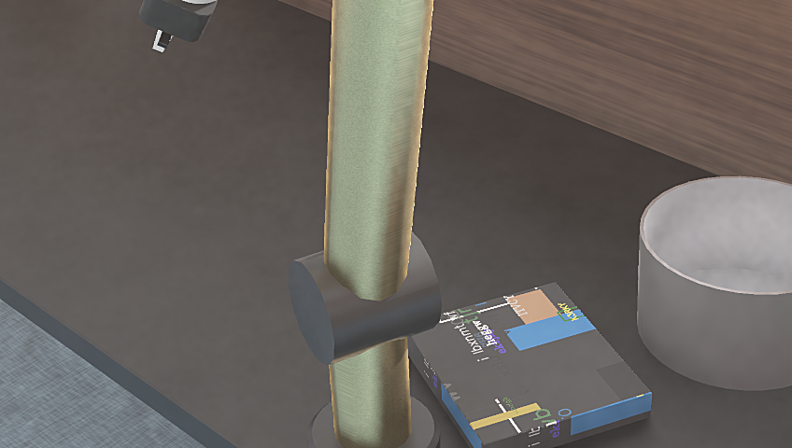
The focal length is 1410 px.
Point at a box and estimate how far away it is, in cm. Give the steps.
Location: (527, 372)
Edge pixels: (437, 399), (610, 345)
Size in the image = √((610 − 437)² + (399 − 345)²) = 181 px
Physical size ≈ 14.5 cm
Depth = focal length × physical size ÷ size in the image = 1410 × 14.5 ÷ 181 = 113.0 cm
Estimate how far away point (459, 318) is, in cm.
115.5
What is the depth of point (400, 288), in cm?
93.7
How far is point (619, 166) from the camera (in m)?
1.395
